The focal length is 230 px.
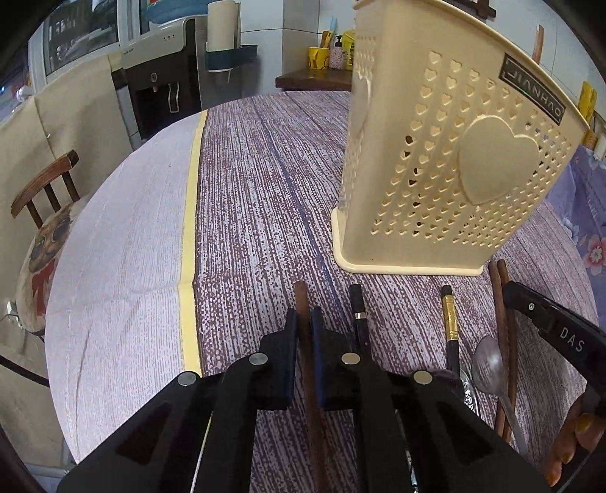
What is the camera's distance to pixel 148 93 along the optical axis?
50.5cm

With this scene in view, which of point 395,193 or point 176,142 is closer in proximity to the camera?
point 395,193

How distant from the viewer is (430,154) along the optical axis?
0.260 ft

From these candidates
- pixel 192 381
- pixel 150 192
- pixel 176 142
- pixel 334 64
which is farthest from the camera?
pixel 334 64

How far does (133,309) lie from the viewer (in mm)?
124

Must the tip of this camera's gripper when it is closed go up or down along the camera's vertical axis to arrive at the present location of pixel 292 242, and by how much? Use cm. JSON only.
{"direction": "up", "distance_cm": 4.4}

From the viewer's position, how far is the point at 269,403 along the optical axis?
2.40 inches

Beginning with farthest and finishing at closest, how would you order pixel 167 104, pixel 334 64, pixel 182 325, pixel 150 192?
pixel 334 64, pixel 167 104, pixel 150 192, pixel 182 325

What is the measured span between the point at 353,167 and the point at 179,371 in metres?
0.147

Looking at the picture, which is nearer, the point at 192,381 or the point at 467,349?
the point at 192,381

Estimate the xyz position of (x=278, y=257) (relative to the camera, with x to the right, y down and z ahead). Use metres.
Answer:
(-0.017, 0.002, 0.157)

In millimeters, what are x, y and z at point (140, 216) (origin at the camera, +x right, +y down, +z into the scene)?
(-151, -35, 174)

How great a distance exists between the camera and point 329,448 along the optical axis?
87 mm

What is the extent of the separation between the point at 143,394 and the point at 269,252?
0.417ft

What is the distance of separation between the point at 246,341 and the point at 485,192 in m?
0.152

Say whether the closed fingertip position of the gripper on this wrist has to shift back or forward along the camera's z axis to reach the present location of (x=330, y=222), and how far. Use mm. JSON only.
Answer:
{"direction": "forward", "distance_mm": 49}

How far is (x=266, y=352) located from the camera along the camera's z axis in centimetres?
8.3

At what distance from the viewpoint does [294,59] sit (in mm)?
642

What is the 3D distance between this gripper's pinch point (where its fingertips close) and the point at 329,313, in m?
0.016

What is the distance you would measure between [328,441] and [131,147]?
0.995m

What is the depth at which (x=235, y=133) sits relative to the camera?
0.884 ft

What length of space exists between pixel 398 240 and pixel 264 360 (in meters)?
0.099

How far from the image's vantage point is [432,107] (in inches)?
2.46

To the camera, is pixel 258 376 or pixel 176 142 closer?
pixel 258 376

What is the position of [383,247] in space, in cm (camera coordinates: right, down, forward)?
(4.8, -0.5, 13.4)

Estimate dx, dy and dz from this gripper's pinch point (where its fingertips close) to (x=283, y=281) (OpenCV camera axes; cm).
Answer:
(-1.3, -1.8, 1.5)

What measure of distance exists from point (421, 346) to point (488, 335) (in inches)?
2.52
